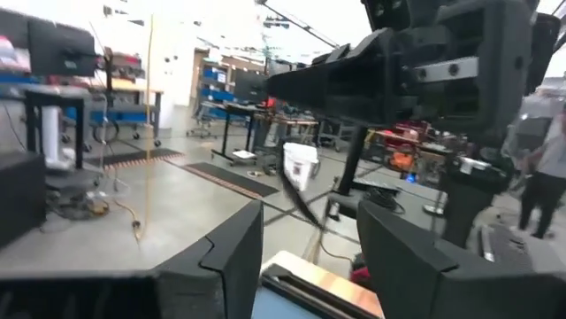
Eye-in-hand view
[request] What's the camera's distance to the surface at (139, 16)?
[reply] 475.4 cm
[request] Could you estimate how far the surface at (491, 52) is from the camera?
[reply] 13.7 cm
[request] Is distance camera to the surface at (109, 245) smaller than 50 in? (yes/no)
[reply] no
